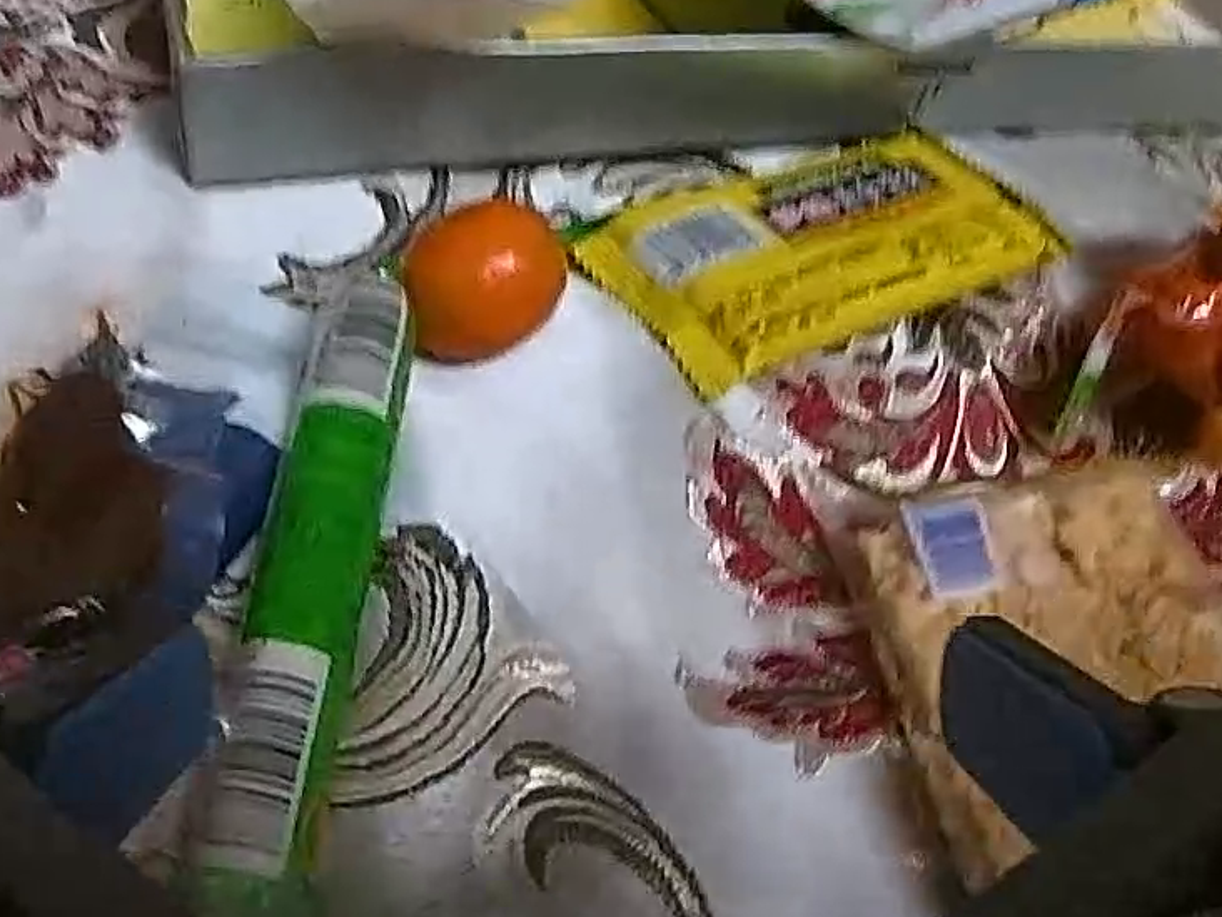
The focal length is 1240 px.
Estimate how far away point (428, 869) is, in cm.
17.1
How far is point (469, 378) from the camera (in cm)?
23.5
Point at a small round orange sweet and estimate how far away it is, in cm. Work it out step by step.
Position in the image: (486, 274)
Edge pixels: (408, 295), (567, 262)
Apparent size = √((567 - 408)² + (295 - 262)²) = 162 px
Physical size ≈ 3.2 cm
Depth = focal length × physical size / apparent size = 1240 × 3.2 / 162 = 24.5 cm
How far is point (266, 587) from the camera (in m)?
0.183
